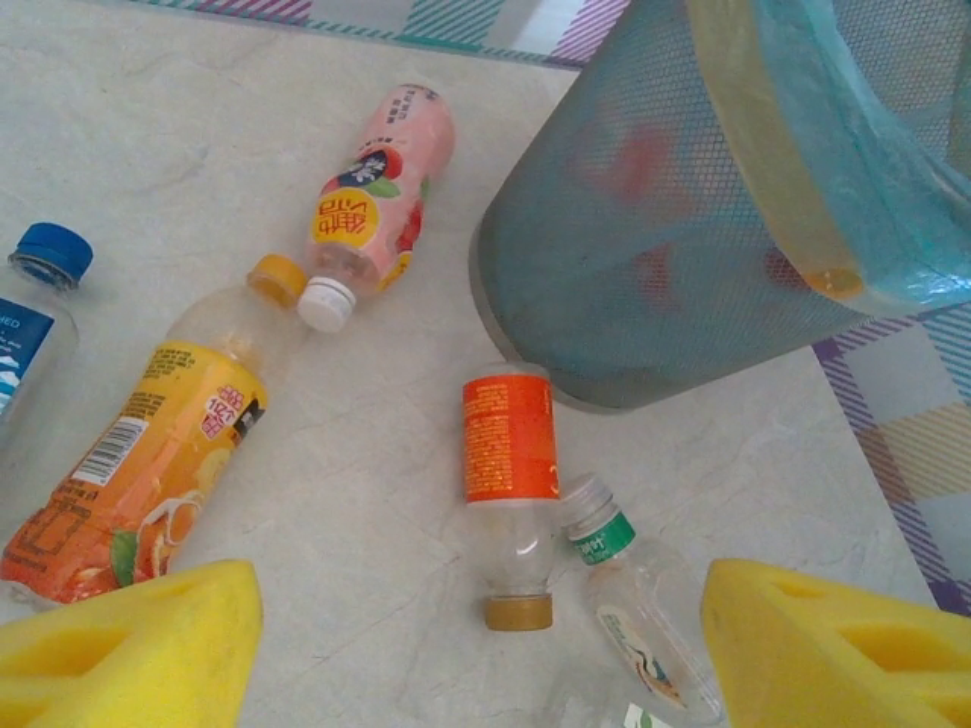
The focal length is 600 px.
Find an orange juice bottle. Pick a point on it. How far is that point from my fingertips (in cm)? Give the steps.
Where the fingertips would meet: at (481, 591), depth ≈ 9.3 cm
Orange juice bottle: at (113, 524), depth ≈ 24.6 cm
Ahead = object depth − fingertip depth = 24.6 − 9.3 = 15.3 cm
Right of the fingertips ≈ -15.2 cm
Down from the fingertips ≈ 3.1 cm
Straight-line distance = √(ahead² + right² + down²) = √(15.3² + (-15.2)² + 3.1²) = 21.8 cm
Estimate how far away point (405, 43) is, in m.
0.553
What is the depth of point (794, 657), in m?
0.068
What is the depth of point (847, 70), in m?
0.200
